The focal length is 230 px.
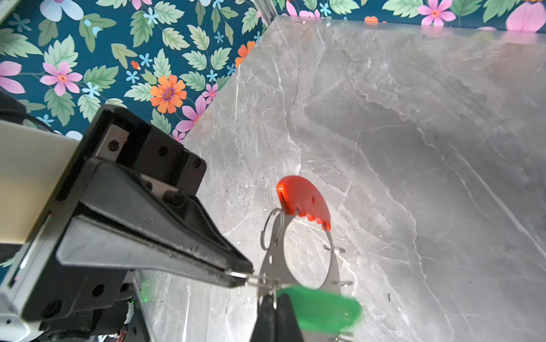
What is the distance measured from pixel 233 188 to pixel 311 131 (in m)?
0.19

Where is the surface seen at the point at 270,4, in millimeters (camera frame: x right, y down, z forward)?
(-9, -457, 690)

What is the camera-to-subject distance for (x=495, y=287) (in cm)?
24.4

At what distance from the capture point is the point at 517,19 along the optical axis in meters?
0.34

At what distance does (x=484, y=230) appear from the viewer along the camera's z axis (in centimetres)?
26.9

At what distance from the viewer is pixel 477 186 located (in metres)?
0.29

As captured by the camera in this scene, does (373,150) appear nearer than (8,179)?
No

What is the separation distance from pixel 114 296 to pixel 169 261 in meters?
0.07

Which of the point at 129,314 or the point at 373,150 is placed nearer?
the point at 373,150

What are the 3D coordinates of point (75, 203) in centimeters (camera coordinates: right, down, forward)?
(-8.8, 1.4, 10.2)

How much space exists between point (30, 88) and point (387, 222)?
0.75 meters

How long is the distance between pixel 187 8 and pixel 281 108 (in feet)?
1.22

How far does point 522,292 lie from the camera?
234 millimetres

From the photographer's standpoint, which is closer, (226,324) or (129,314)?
(226,324)

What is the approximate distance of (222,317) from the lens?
0.37 m

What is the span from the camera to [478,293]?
9.76 inches

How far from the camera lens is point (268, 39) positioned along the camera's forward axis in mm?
672
